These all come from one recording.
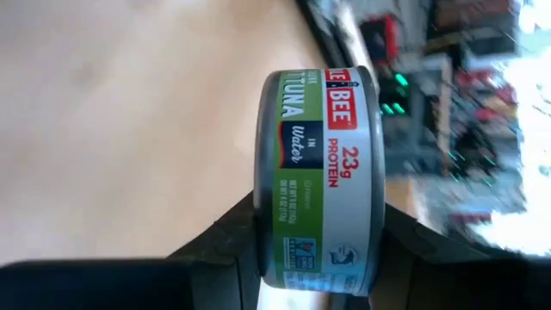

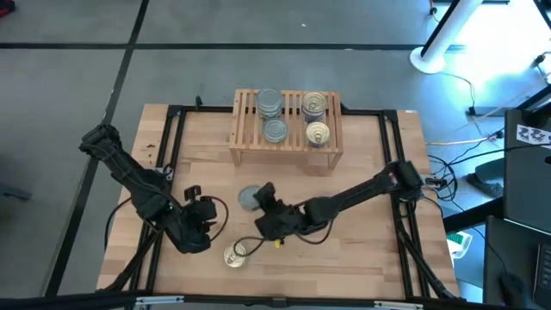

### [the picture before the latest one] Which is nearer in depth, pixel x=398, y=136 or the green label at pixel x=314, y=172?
The green label at pixel x=314, y=172

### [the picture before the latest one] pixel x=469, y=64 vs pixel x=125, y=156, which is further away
Pixel x=469, y=64

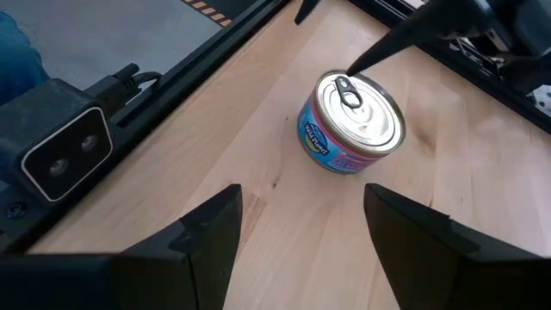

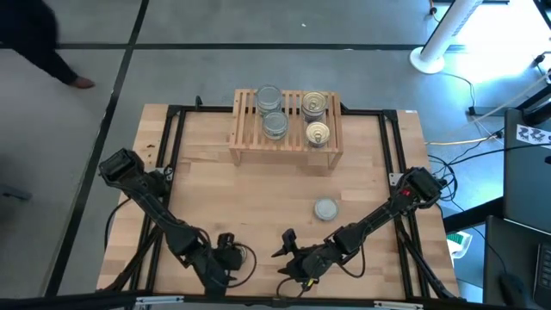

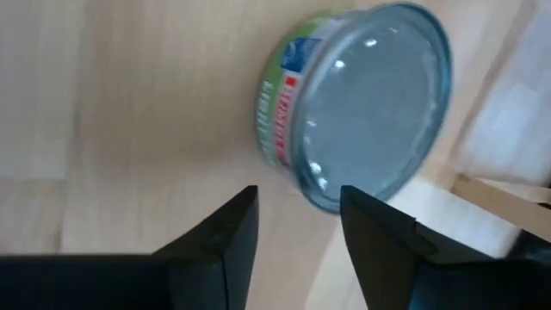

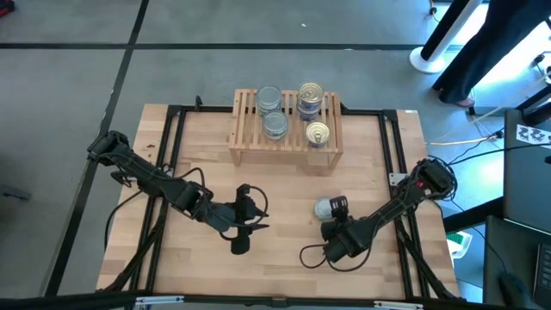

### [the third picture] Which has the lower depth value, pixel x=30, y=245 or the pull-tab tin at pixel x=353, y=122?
Pixel x=30, y=245

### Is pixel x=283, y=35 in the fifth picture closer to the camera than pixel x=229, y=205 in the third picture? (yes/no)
No

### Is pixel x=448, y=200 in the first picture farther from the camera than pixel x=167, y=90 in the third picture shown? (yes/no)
Yes

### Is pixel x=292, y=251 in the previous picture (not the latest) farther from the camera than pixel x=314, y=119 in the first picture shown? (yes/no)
Yes

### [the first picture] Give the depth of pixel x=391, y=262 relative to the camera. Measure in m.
~0.07 metres

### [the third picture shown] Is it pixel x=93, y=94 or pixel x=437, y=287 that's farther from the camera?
Pixel x=93, y=94

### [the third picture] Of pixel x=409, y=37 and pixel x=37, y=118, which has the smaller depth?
Pixel x=37, y=118

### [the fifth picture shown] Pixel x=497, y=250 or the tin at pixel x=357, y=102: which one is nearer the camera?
The tin at pixel x=357, y=102

